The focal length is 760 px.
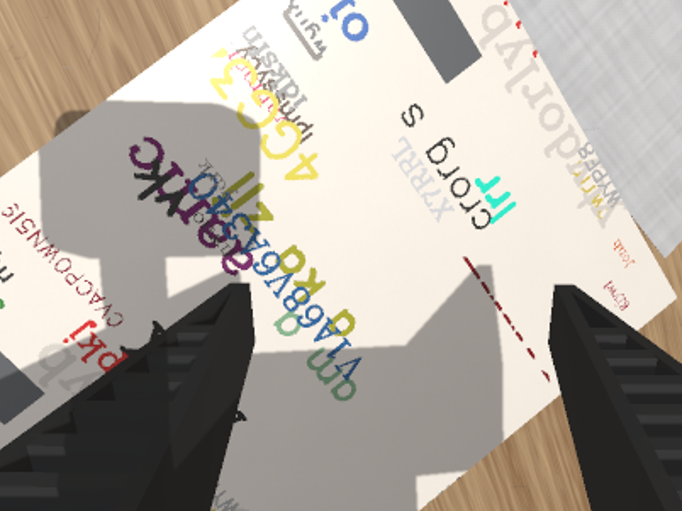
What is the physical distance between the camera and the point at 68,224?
186 mm

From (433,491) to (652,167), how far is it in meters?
0.13

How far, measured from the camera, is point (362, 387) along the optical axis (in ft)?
0.70

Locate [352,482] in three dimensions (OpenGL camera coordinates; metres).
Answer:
(0.003, -0.066, -0.220)

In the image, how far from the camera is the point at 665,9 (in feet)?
0.78

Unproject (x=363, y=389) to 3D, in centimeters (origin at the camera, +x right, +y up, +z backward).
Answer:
(0.7, -3.8, -21.4)

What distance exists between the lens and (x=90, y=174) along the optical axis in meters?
0.18

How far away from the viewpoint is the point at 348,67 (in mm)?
192

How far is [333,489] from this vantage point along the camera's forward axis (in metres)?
0.22

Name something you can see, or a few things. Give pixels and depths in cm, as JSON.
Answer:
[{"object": "book", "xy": [345, 231], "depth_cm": 20.2}]

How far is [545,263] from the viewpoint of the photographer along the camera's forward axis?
0.22 m

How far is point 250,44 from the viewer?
0.609ft
